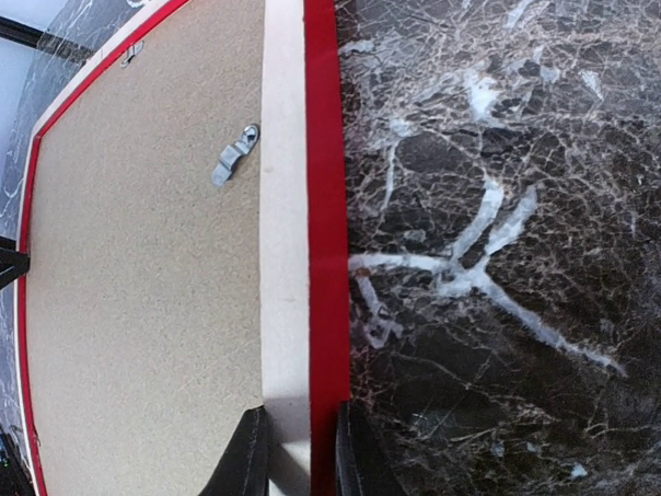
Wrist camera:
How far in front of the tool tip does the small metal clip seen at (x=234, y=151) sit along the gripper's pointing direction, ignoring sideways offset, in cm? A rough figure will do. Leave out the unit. 6
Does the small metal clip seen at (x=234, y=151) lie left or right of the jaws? left
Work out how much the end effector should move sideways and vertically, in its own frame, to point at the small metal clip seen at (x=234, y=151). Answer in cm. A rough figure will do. left 2, then up 6
